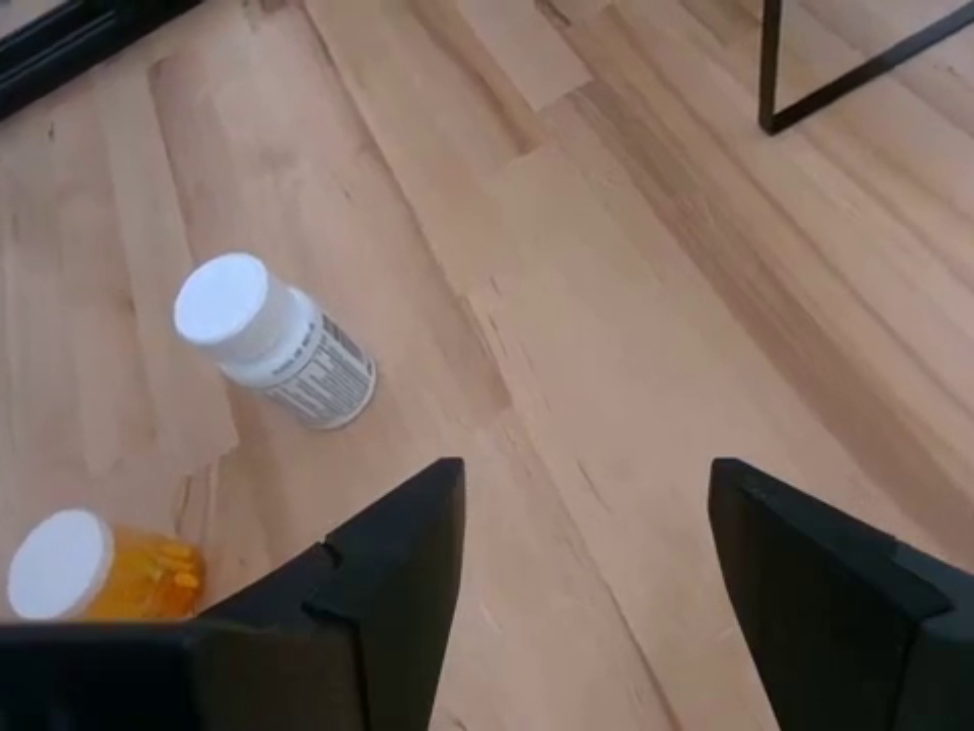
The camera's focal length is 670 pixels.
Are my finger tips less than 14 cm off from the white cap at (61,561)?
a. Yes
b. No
b
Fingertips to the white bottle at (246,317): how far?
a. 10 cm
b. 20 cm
b
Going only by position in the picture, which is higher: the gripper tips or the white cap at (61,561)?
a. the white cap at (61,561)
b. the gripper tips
b
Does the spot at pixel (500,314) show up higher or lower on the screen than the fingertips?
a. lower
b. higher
b
